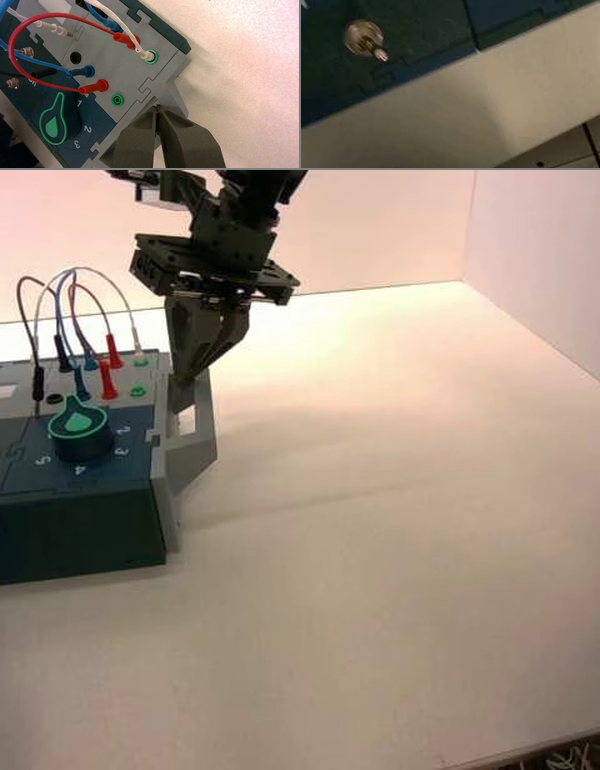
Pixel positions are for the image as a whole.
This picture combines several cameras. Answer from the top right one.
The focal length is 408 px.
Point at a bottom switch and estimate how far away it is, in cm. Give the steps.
Pixel: (363, 39)
Edges: (344, 32), (383, 43)
Apparent size = √((383 - 344)² + (43 - 32)²) = 41 px
Real size ≈ 1.8 cm
Distance from the camera = focal length × real size / apparent size = 408 × 1.8 / 41 = 17.9 cm
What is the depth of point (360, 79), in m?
0.198
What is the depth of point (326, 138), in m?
0.319
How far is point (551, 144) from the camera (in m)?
0.565
